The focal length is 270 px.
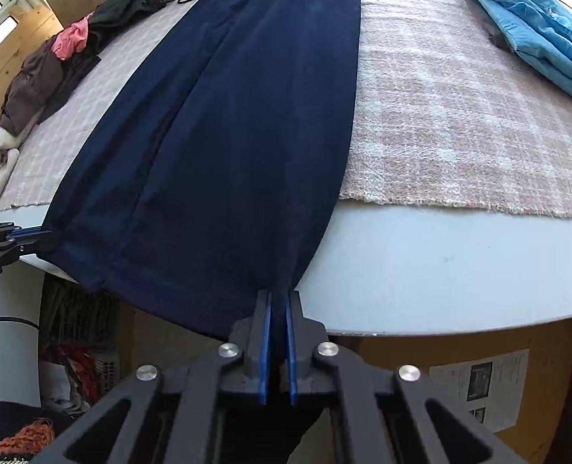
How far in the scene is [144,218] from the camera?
143mm

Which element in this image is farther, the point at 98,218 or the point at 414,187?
the point at 98,218

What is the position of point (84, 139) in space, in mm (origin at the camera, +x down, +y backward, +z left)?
(-101, -214, 218)

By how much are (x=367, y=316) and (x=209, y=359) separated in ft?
0.215

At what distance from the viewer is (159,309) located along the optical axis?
12.5 centimetres

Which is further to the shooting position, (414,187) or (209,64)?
(209,64)

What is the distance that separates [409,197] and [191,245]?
0.111m

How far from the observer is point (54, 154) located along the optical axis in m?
0.234

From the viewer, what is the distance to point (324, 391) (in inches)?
2.45

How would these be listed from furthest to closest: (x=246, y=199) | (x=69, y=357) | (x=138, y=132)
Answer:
(x=69, y=357) → (x=138, y=132) → (x=246, y=199)

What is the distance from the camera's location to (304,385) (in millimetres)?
64

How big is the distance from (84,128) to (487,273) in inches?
14.73

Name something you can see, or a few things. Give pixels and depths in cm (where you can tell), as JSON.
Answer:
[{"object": "wooden panel", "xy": [406, 355]}, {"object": "basket-like bin", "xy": [78, 355], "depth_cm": 61.5}]

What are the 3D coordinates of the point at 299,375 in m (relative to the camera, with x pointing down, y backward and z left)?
(0.041, -0.067, -0.004)

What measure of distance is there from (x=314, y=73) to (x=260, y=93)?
0.037 metres

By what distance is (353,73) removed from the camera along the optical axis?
142 mm

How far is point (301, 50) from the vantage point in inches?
6.08

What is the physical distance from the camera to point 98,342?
2.309 feet
